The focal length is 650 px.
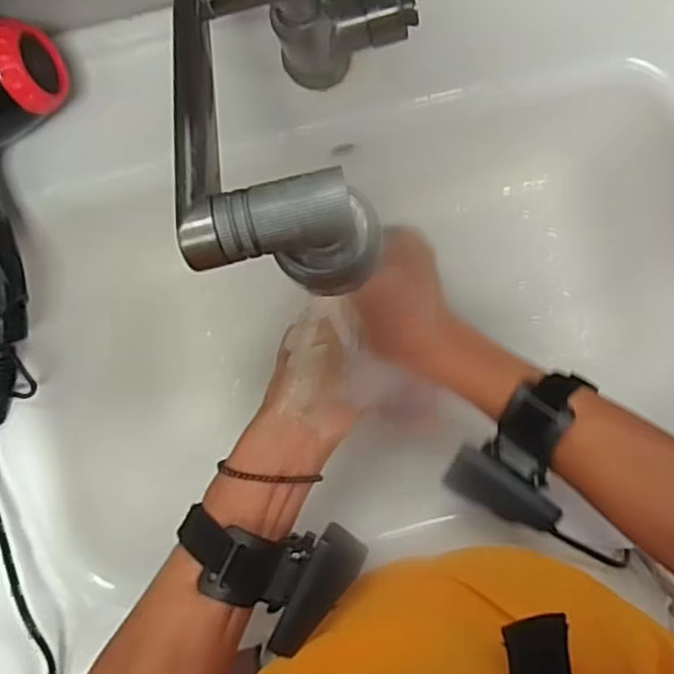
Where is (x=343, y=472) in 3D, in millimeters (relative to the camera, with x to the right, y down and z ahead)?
(11, 112, 564)

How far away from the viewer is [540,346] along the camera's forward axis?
0.61 metres

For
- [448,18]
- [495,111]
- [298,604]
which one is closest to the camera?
[298,604]

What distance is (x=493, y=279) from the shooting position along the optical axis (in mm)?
603

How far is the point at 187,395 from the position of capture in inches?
23.98

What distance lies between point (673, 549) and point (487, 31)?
38.3 cm

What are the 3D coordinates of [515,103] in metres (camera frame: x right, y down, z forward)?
(0.150, -0.195, 0.505)

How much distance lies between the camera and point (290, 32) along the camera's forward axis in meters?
0.40

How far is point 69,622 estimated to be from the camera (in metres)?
0.51

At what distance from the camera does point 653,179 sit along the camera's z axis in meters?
0.49

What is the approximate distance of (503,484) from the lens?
37.9cm

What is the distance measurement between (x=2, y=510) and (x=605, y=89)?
545mm

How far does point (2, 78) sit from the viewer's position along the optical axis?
40.8 cm

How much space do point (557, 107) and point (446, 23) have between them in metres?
0.12

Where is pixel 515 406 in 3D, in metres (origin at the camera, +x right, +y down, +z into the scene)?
(0.105, 0.038, 0.365)

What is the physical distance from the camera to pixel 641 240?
1.704 feet

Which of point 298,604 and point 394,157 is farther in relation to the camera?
point 394,157

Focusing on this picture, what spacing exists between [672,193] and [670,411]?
188 mm

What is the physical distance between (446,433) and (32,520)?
309 millimetres

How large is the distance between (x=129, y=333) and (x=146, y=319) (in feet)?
0.06

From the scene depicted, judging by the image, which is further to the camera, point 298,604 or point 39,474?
point 39,474

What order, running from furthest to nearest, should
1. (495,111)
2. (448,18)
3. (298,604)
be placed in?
1. (495,111)
2. (448,18)
3. (298,604)
